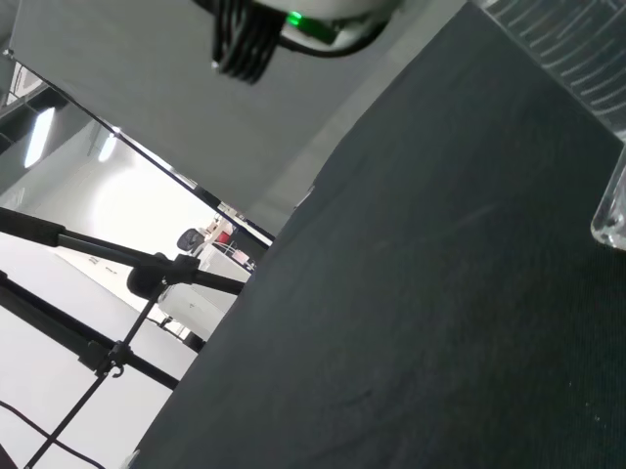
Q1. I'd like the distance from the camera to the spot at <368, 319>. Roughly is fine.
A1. About 10 in.

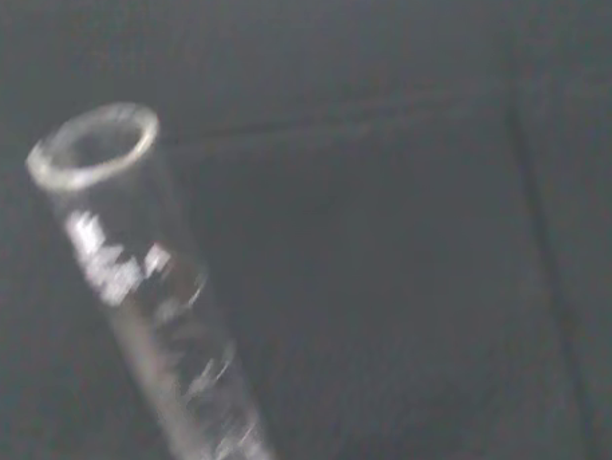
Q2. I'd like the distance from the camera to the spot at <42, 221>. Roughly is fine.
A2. About 21 in.

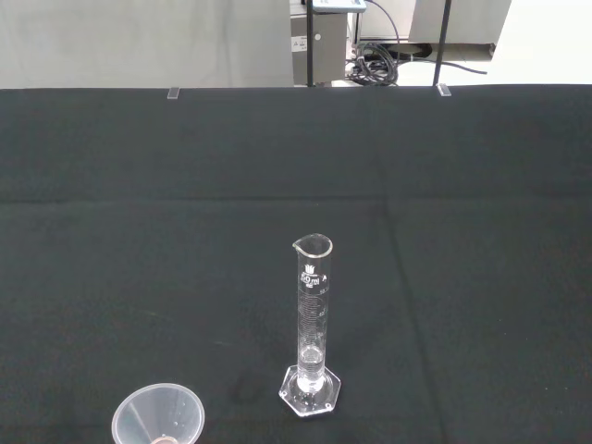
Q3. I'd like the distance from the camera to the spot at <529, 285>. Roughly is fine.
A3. About 27 in.

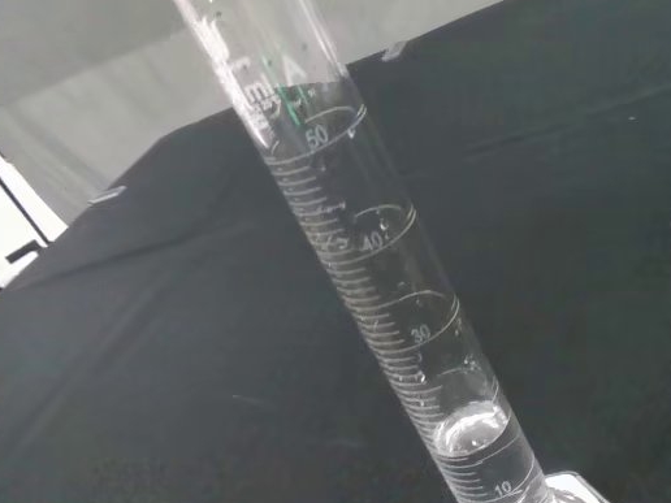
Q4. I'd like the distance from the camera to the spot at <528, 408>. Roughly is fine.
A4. About 12 in.

